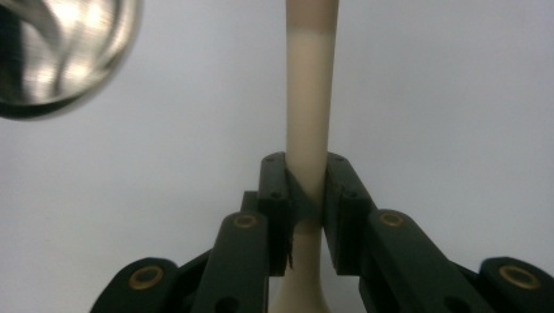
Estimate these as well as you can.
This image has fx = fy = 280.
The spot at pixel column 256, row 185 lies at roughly 6.6 inches from the camera.
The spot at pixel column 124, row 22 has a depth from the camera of 7.0 inches.
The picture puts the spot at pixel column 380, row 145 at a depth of 6.2 inches.
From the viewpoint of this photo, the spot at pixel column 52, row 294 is 7.1 inches away.
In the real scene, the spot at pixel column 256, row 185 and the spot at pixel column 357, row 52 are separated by 3.8 inches, point to point.
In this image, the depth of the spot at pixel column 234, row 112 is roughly 6.7 inches.
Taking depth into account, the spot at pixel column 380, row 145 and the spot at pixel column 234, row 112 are 3.4 inches apart.
